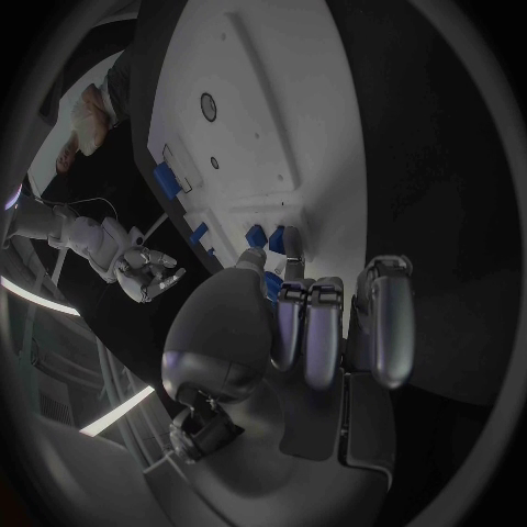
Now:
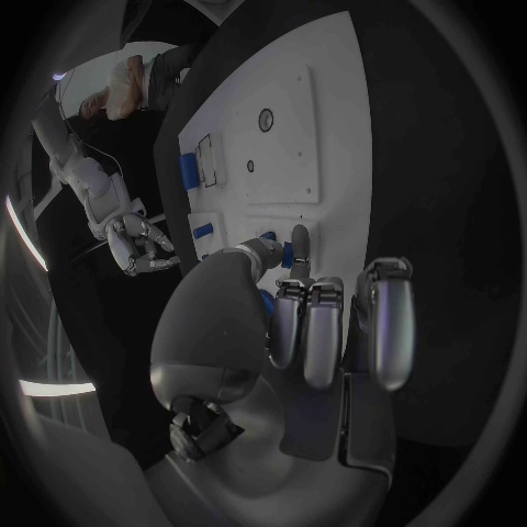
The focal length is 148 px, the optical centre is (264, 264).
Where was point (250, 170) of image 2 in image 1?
[216, 167]
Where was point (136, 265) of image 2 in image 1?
[148, 293]
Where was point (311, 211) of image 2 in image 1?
[291, 196]
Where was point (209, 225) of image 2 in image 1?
[203, 224]
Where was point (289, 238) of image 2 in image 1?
[275, 229]
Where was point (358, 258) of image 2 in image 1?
[357, 243]
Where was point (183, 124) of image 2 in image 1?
[148, 134]
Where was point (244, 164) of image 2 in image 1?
[208, 161]
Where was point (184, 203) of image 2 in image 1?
[177, 207]
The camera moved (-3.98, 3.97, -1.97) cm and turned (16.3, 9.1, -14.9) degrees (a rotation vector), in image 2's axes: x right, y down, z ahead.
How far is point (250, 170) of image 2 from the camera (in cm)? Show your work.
Match in image 1: (216, 167)
Lens distortion: too large to triangulate
Depth by eye ≈ 17.3 cm
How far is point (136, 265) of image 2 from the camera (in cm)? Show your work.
Match in image 1: (148, 293)
Lens distortion: too large to triangulate
Depth by eye ≈ 21.6 cm
